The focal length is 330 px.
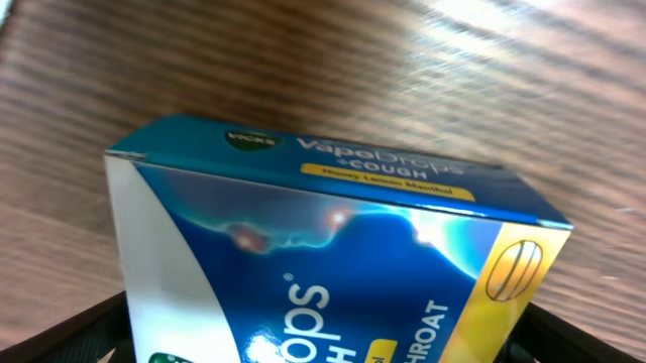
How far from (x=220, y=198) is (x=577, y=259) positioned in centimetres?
9.4

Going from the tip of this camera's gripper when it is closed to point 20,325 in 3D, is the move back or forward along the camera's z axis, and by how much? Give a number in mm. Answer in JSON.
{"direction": "forward", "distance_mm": 20}

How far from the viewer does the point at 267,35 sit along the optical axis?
6.8 cm

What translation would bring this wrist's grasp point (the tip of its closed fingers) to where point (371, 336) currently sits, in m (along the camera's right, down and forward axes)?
(0.011, -0.002, -0.028)

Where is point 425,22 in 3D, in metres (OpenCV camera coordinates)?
(0.020, -0.032, 0.065)

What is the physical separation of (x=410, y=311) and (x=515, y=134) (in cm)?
4.6

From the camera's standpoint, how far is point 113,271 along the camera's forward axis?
3.98 inches

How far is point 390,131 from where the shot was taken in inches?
2.99

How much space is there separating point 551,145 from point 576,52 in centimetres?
2.0

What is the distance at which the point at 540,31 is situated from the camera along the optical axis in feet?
0.212

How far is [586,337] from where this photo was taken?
2.53 inches

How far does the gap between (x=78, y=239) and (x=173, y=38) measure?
2.68 inches

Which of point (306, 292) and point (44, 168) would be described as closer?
point (306, 292)

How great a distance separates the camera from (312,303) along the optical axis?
64 mm

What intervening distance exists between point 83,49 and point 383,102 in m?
0.068

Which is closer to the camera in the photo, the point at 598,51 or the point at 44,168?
the point at 598,51

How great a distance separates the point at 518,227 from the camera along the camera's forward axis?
56mm

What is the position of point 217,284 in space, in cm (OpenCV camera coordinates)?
(-2.1, 2.0, 6.4)

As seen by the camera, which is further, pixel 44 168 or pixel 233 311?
pixel 44 168

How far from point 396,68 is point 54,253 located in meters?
0.113

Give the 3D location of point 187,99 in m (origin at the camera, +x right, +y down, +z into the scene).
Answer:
(-0.032, -0.019, 0.075)

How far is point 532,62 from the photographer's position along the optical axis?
0.221 ft

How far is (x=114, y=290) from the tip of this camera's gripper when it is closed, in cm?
6.7

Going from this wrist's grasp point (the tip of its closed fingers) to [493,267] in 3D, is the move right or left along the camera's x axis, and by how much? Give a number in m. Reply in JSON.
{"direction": "right", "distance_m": 0.032}

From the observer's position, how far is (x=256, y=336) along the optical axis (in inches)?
2.70
